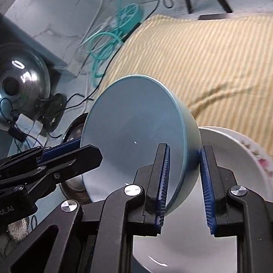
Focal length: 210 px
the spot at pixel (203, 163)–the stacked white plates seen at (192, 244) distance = 167 millimeters.
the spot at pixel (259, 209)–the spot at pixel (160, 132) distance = 108 millimeters.
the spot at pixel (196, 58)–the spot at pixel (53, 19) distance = 484 millimeters.
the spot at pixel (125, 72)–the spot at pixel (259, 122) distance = 291 millimeters.
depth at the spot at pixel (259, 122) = 221 millimeters.
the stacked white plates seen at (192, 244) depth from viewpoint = 219 millimeters.
